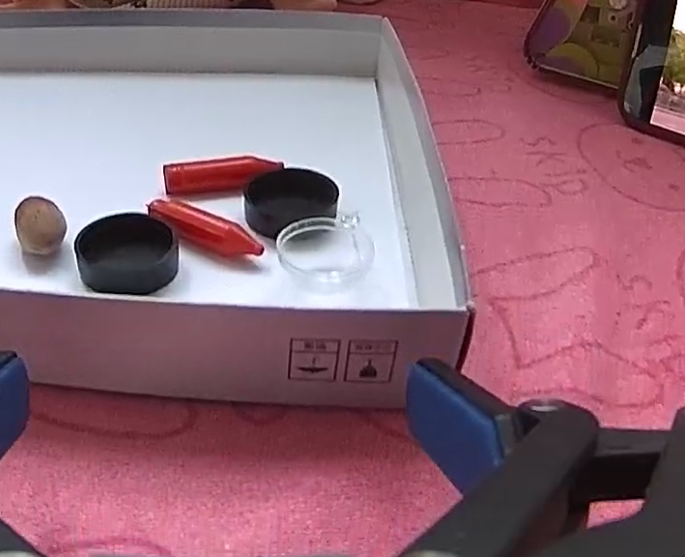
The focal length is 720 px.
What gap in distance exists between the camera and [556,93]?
373mm

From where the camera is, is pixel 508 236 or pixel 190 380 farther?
pixel 508 236

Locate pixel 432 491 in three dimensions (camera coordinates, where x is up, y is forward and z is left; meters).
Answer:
(-0.053, 0.173, -0.023)

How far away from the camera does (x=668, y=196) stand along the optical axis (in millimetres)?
293

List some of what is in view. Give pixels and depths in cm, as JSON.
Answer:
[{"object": "nut", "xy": [41, 226], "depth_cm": 21.9}]

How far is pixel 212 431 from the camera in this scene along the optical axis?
180 mm

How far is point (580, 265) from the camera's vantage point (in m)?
0.250

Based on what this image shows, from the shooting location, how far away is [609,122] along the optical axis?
34.8cm

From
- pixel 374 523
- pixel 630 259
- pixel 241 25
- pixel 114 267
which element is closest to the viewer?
pixel 374 523

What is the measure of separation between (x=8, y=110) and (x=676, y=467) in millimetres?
321

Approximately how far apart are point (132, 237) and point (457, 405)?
5.82 inches

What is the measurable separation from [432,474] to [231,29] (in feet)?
0.827

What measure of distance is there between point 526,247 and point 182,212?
123mm

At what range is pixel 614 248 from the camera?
0.260 meters

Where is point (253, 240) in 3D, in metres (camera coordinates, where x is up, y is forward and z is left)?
(0.012, 0.230, 0.028)

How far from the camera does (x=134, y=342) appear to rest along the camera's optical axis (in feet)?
0.557

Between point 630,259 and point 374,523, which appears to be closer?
point 374,523

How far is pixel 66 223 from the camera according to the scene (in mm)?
244
